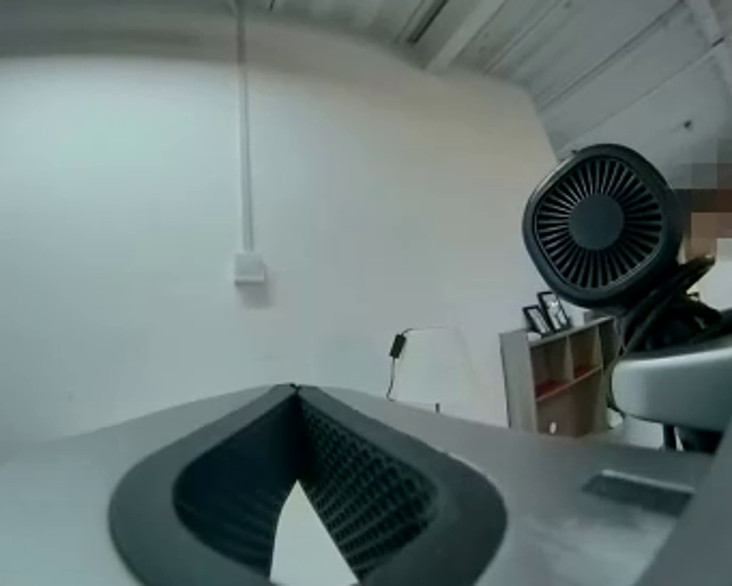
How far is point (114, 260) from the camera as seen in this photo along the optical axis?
2.423 feet

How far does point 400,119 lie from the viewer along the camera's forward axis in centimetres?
132.4

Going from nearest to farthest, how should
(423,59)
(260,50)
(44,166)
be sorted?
(44,166)
(260,50)
(423,59)

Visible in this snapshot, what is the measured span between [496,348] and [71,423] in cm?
150.1

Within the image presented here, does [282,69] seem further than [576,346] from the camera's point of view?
No

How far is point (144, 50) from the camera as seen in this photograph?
80.5 cm

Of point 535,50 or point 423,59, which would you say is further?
point 535,50

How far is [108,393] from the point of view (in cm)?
70.0

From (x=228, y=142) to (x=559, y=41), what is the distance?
7.530 ft

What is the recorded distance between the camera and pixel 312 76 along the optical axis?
1.139 m

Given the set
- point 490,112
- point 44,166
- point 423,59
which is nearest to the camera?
point 44,166

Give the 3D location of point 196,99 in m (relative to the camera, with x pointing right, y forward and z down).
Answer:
(-0.578, 0.893, -0.668)

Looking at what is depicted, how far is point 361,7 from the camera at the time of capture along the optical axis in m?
1.237

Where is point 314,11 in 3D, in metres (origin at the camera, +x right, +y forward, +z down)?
(-0.194, 1.191, -1.349)

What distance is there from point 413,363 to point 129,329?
0.755m

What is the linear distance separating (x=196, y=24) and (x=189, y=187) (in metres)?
0.781

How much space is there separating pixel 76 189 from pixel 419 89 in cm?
155.0

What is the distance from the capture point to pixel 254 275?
894 mm

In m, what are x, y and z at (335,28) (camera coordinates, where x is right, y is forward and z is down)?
(-0.095, 1.250, -1.270)

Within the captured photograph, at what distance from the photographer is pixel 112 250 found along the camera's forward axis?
0.736 meters

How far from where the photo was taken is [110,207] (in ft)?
2.423

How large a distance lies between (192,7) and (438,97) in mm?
1273
